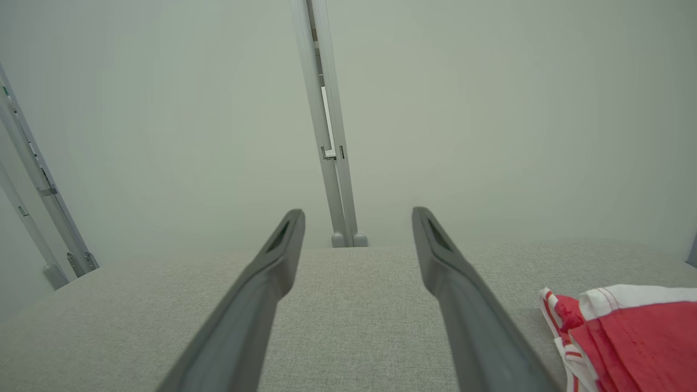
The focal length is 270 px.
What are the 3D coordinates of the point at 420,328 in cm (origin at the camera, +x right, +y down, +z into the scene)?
(7.7, 14.3, 28.5)

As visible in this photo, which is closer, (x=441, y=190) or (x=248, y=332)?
(x=248, y=332)

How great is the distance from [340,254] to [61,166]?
1103 millimetres

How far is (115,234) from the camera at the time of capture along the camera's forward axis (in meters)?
0.965

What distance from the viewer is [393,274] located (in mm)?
384

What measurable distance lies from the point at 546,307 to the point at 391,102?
0.531m

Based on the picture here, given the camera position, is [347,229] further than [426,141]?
Yes

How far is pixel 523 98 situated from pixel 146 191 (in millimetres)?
1129

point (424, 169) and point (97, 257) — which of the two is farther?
point (97, 257)

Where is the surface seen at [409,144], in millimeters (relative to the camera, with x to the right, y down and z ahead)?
(158, -129, 687)

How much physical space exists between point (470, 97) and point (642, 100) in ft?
1.251

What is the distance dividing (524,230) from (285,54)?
77.6 centimetres

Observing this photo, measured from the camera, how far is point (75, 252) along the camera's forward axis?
99.0 centimetres

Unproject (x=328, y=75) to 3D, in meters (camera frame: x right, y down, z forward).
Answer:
(-0.048, -0.296, 0.666)

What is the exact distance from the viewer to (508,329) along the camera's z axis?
62 mm

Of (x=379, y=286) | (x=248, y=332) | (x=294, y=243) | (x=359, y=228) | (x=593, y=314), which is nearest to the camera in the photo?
(x=248, y=332)

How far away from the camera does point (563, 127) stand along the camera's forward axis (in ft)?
2.024

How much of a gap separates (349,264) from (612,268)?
0.353 m

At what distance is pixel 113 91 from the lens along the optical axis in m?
0.776

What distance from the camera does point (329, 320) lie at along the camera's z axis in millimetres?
313

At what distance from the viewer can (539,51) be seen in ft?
1.887

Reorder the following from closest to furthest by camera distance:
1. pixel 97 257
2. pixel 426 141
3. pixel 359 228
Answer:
pixel 426 141
pixel 359 228
pixel 97 257

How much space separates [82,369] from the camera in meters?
0.292
